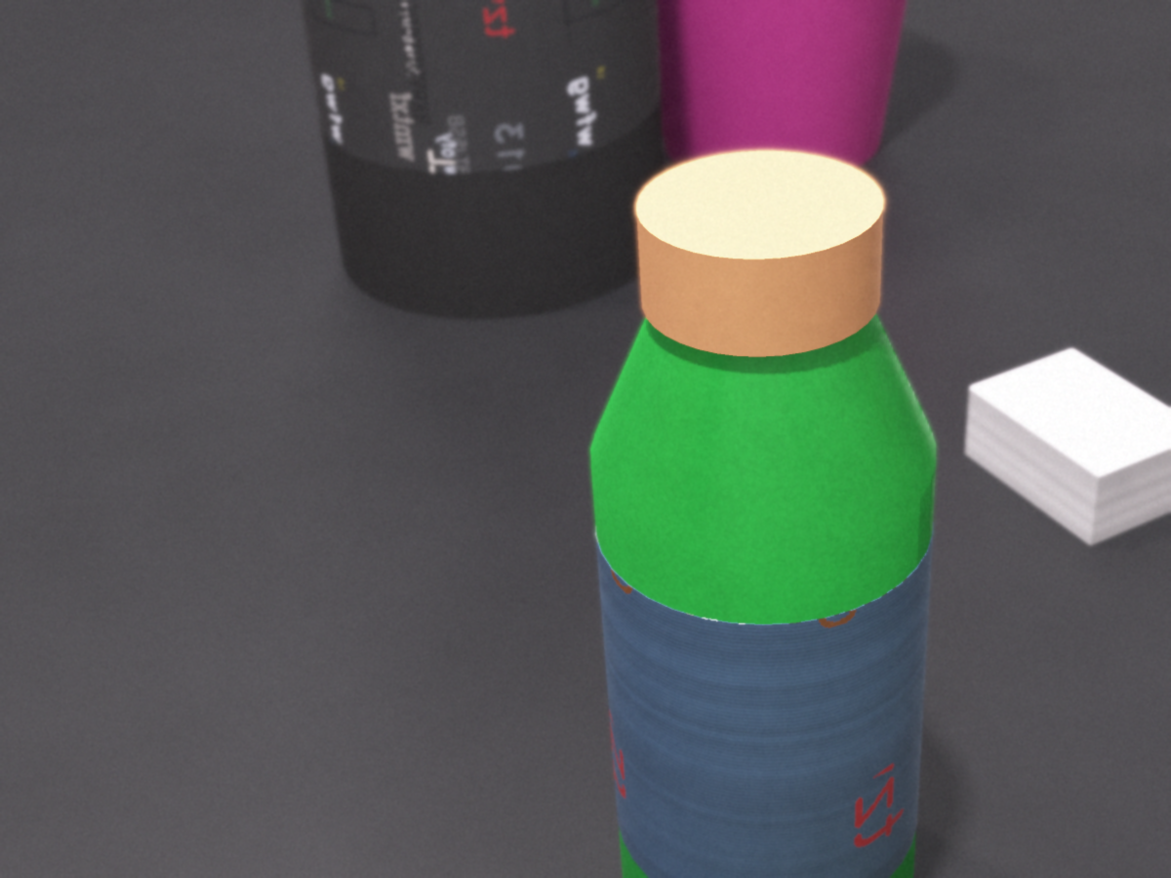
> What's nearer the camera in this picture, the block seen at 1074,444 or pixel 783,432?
pixel 783,432
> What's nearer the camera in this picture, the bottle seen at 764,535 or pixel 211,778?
the bottle seen at 764,535
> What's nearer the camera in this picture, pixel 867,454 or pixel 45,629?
pixel 867,454
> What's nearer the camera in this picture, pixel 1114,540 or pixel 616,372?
pixel 1114,540
